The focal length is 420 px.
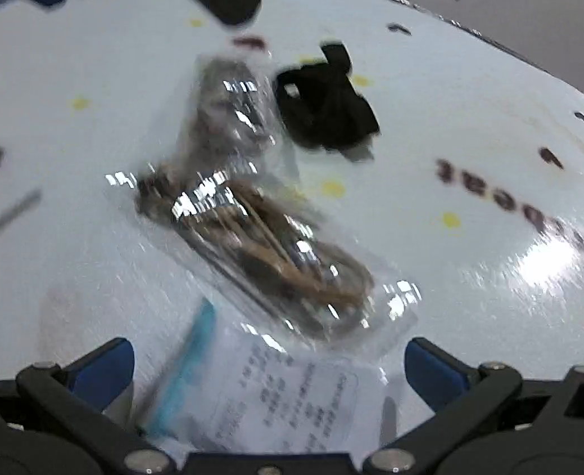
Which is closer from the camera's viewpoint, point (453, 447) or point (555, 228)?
point (453, 447)

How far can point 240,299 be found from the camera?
0.18 m

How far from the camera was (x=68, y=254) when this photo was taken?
180 mm

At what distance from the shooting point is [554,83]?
0.46 metres

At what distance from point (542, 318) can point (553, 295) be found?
0.02 metres

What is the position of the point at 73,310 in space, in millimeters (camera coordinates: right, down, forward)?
(-95, 32, 163)

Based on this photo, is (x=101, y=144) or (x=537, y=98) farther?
(x=537, y=98)

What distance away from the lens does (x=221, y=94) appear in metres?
0.25

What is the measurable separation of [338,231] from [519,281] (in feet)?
0.39

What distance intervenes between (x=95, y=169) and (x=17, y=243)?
0.06m

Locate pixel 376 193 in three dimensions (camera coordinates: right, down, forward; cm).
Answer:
(5.1, -2.6, 24.6)

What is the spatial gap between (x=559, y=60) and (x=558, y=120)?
2.559ft

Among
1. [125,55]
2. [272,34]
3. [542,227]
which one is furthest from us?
[272,34]

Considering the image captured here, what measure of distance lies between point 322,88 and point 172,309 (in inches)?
6.78

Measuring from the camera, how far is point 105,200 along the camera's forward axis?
0.669 ft

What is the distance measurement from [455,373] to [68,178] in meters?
0.21

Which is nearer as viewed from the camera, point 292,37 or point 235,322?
point 235,322

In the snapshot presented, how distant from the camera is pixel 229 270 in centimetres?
19.2

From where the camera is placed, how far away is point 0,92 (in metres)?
0.24

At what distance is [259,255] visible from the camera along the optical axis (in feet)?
0.61

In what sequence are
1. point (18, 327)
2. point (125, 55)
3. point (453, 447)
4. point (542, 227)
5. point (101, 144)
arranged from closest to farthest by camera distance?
1. point (453, 447)
2. point (18, 327)
3. point (101, 144)
4. point (542, 227)
5. point (125, 55)

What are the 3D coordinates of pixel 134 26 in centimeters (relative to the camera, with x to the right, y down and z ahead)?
(-14.3, -19.4, 33.0)

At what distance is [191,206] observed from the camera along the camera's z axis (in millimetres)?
195
